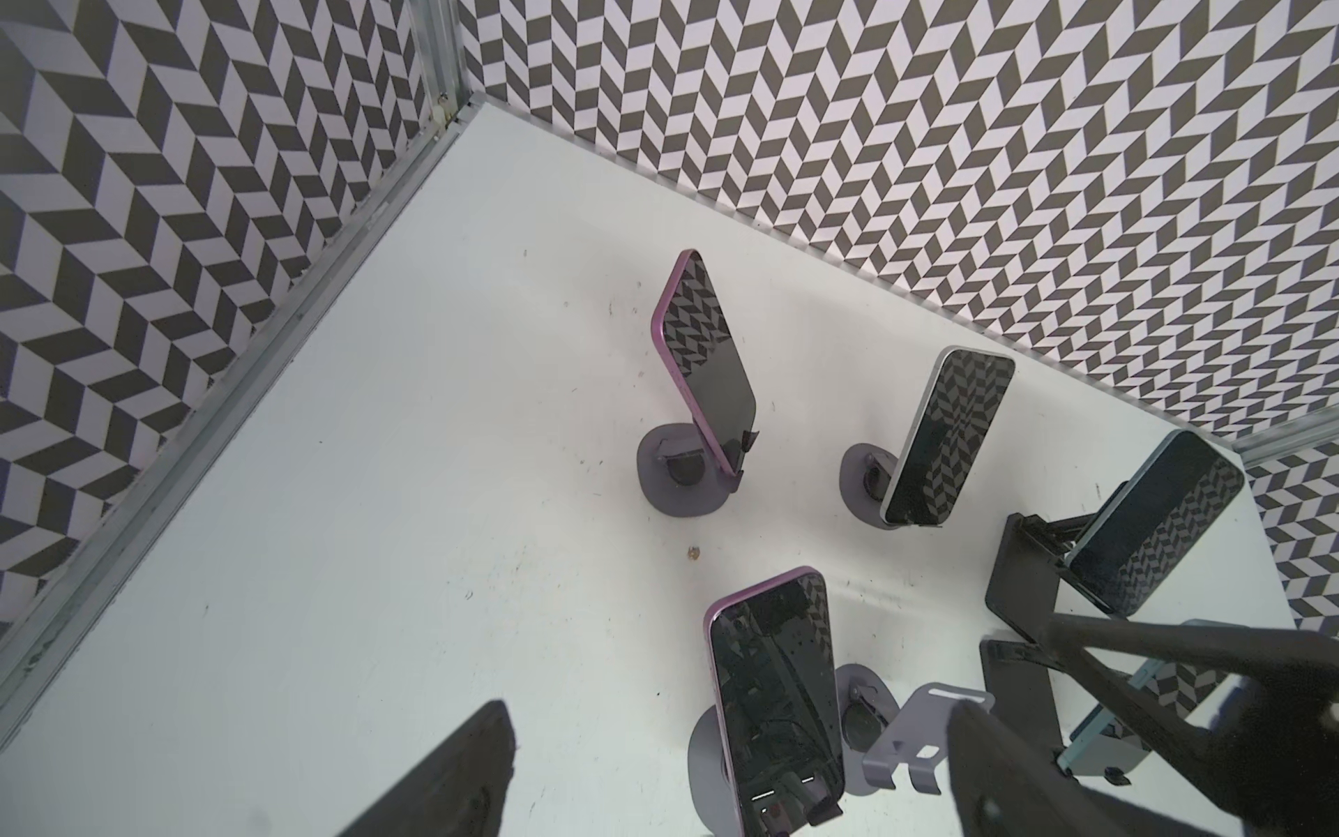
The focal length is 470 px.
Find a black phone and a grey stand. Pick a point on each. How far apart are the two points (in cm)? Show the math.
Black phone: pixel (1174, 498), depth ≈ 39.1 cm
Grey stand: pixel (685, 483), depth ≈ 40.9 cm
Offset across the image ≈ 40.6 cm
Depth offset = 40.9 − 39.1 = 1.8 cm
Straight-line distance = √(offset across the image² + depth offset²) = √(40.6² + 1.8²) = 40.6 cm
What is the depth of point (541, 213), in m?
0.487
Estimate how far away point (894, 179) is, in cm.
50.5
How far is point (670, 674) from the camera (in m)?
0.350
